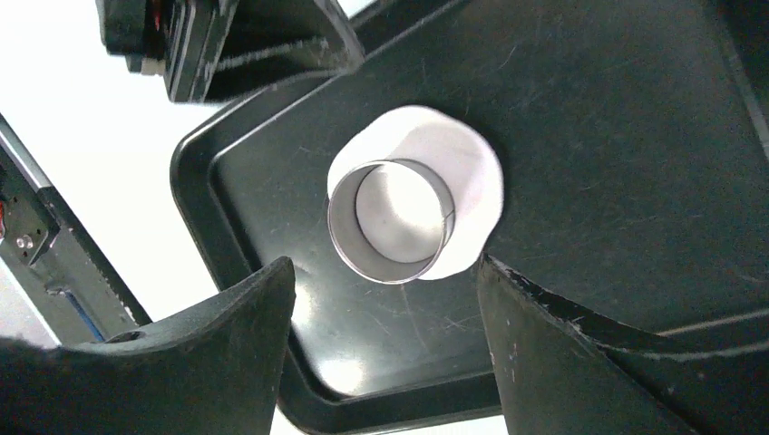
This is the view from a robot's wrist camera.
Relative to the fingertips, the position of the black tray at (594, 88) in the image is higher.
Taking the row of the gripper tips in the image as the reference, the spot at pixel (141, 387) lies below it.
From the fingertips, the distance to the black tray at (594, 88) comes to 14 cm.
